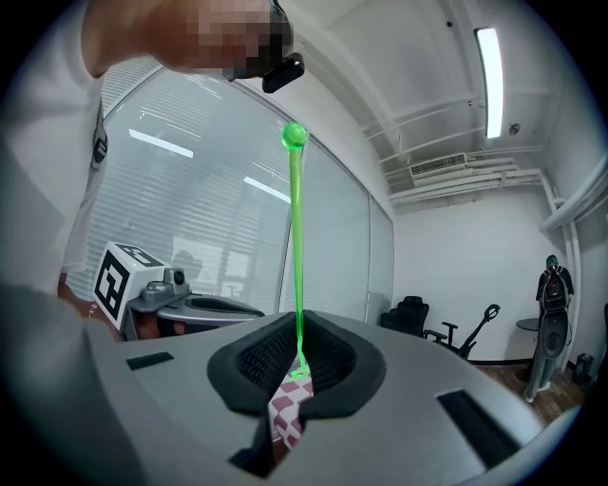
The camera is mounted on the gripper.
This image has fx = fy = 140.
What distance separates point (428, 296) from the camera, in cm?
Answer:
175.4
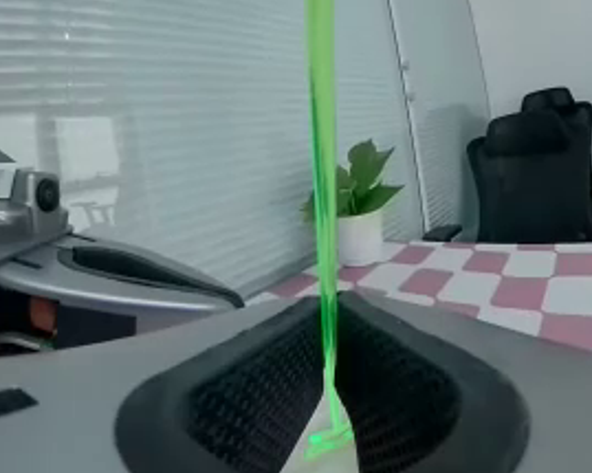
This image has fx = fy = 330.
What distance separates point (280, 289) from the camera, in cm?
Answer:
57.5
